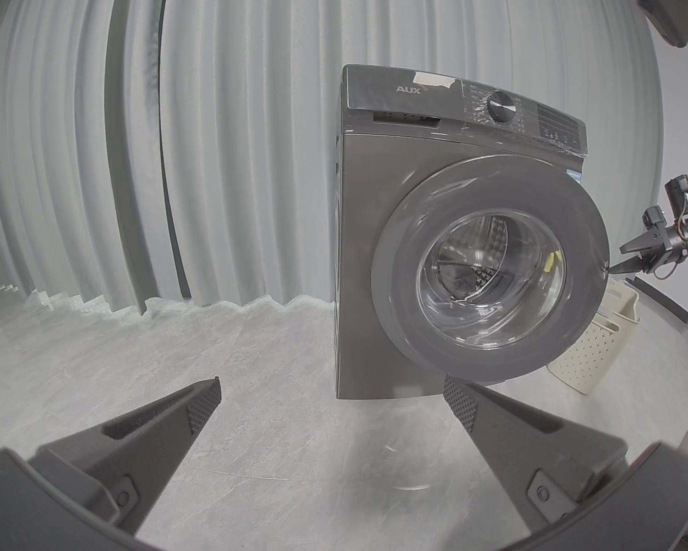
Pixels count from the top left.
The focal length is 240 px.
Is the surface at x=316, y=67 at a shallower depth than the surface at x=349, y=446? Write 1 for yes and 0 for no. 0
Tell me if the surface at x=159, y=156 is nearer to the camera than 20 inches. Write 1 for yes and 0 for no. 0
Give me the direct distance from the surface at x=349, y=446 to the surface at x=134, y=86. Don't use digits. Fifty-seven inches.
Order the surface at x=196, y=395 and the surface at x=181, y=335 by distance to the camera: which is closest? The surface at x=196, y=395.
